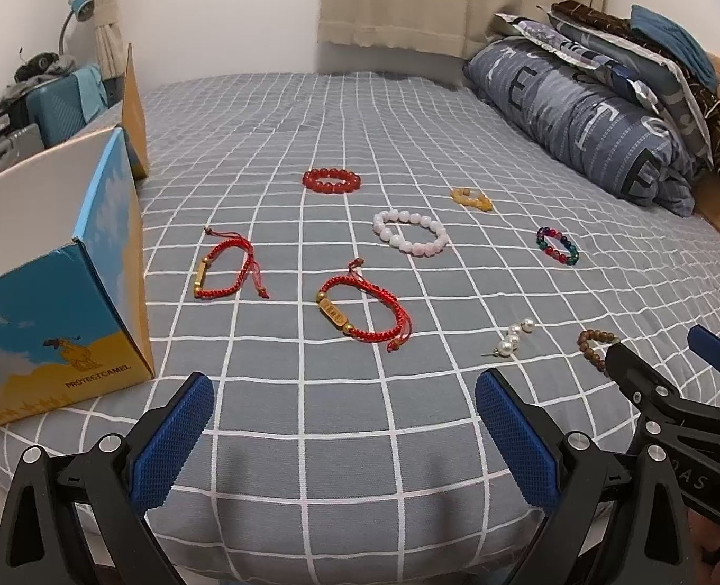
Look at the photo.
> Is distance camera to the point at column 449, row 470 smaller than 7 centimetres? (yes/no)
no
> how far is it the point at column 427, row 220 to the pearl earring seen at column 514, row 339
16.7 centimetres
> Please give distance of the grey checked bed seen at column 346, row 469 from the point at column 136, row 443.
11.7 centimetres
